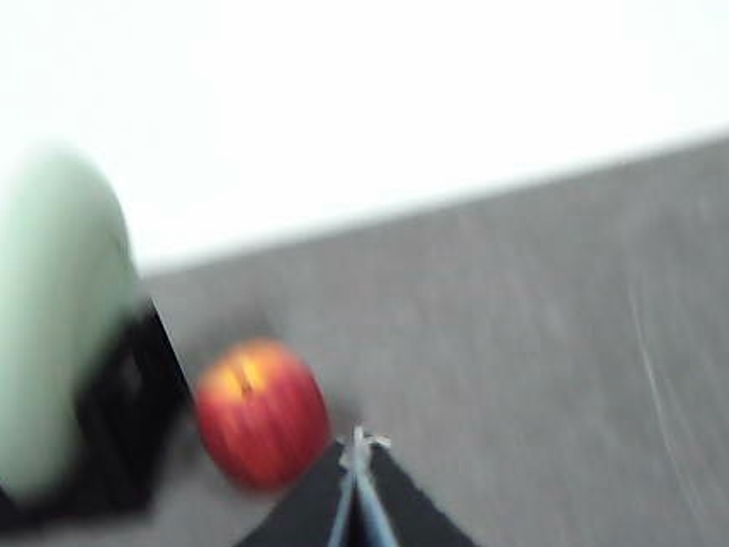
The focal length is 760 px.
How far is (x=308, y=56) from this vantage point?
73.6cm

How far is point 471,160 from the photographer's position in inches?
30.41

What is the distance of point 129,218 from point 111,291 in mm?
349

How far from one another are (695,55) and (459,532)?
0.743m

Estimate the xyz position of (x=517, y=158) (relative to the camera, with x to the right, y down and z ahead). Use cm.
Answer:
(15.3, -11.4, 77.1)

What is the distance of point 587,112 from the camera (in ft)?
2.474

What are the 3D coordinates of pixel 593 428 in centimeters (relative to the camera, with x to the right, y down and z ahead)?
(12.3, 8.4, 41.0)

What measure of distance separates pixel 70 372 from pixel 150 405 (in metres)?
0.085

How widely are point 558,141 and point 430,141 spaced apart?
12.6cm

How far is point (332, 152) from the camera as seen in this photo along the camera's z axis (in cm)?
76.9

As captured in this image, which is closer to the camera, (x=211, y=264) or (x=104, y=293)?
(x=104, y=293)

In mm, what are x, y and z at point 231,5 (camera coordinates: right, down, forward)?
(-122, -246, 719)

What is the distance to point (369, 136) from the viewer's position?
76.4 cm

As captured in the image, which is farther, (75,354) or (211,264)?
(211,264)

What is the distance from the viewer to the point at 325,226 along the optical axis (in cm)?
80.1

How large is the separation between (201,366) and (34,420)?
0.210 meters

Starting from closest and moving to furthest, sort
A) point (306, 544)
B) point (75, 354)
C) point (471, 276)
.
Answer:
point (306, 544)
point (75, 354)
point (471, 276)

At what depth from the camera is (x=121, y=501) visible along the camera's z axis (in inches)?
17.06

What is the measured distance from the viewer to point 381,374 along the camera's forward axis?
0.516 m

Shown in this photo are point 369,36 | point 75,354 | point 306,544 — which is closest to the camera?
point 306,544

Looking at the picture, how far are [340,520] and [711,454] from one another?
1.058 feet

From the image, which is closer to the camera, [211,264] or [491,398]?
[491,398]

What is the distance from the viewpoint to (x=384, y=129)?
761mm
